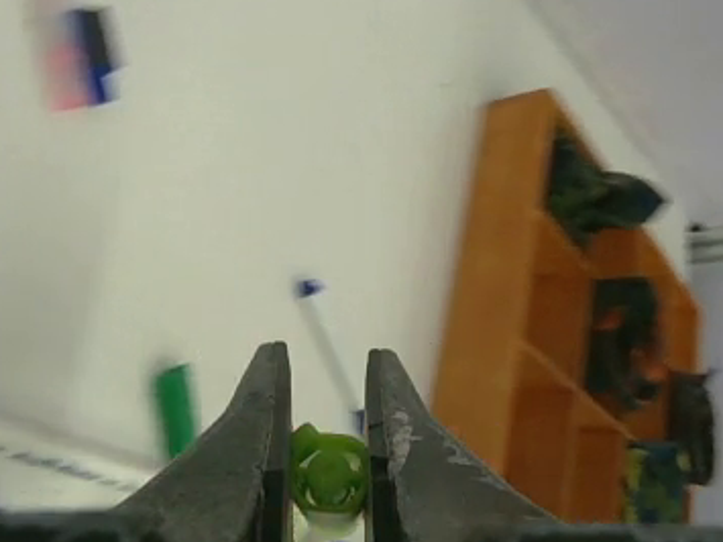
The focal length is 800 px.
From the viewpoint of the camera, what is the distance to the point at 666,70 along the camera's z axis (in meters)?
0.669

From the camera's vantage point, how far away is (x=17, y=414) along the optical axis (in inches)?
10.01

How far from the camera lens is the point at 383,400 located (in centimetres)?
11.3

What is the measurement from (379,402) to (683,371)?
1.939 ft

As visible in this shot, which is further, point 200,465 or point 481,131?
point 481,131

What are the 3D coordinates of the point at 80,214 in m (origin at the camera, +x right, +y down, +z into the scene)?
(-0.099, -0.020, 0.279)

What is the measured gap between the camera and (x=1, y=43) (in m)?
0.259

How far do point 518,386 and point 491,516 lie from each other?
1.460ft

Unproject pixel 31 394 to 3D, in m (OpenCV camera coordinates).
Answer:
(-0.109, 0.041, 0.259)

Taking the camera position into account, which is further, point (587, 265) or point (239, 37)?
point (587, 265)

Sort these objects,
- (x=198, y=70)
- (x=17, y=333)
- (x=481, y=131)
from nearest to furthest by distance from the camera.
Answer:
(x=17, y=333), (x=198, y=70), (x=481, y=131)

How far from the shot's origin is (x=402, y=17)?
0.462 m

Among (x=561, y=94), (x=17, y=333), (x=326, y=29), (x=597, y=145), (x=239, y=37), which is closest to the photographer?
(x=17, y=333)

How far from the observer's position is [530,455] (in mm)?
493

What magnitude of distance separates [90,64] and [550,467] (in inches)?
13.77

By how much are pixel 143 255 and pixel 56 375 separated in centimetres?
5.7

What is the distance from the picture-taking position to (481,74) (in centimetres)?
53.5

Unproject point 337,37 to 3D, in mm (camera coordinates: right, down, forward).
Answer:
(-13, -120, 408)

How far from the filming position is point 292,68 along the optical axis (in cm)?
37.9

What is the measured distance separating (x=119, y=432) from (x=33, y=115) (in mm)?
115

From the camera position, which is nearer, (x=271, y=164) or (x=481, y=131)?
(x=271, y=164)

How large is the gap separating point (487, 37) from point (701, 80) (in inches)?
9.56

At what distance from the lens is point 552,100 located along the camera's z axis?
506 mm
